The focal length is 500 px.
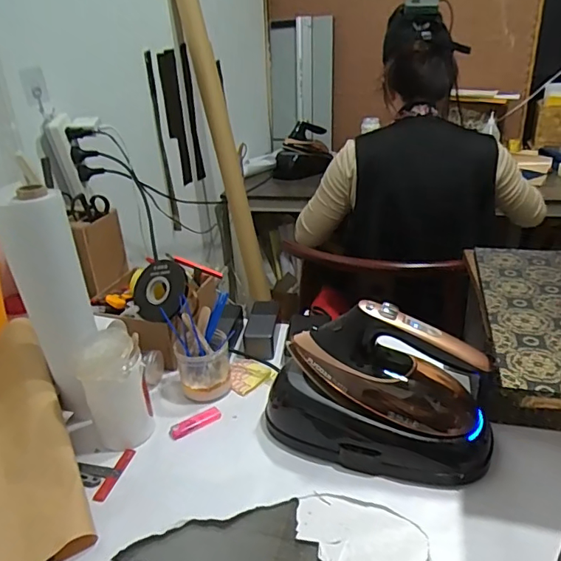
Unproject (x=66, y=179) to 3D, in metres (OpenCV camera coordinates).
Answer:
(-0.412, -0.194, 0.956)

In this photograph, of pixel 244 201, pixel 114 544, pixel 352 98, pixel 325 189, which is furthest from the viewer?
pixel 352 98

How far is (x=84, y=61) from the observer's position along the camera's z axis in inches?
41.22

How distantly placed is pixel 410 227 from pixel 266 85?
3.978 ft

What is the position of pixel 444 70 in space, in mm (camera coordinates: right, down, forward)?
(391, -499, 1183)

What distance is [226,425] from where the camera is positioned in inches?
28.99

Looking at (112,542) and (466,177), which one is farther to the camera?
(466,177)

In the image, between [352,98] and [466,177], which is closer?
[466,177]

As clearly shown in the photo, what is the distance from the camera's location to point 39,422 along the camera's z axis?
2.161ft

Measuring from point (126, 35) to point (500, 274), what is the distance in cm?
100.0

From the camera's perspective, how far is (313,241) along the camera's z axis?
1341 millimetres

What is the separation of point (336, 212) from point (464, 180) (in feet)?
1.04

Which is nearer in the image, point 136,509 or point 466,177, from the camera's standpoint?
point 136,509

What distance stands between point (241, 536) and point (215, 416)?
0.656 feet

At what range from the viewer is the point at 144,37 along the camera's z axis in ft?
4.03

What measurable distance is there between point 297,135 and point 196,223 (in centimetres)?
52.7

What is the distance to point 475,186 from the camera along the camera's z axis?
3.846 feet

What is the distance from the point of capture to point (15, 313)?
0.89m

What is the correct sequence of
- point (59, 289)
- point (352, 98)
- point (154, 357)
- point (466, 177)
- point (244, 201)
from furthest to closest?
point (352, 98), point (244, 201), point (466, 177), point (154, 357), point (59, 289)

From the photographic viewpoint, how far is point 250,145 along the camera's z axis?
205.2 cm

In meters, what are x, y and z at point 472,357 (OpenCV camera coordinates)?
(0.236, 0.095, 0.610)

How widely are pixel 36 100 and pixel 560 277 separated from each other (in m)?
0.92

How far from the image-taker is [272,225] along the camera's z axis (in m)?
1.97
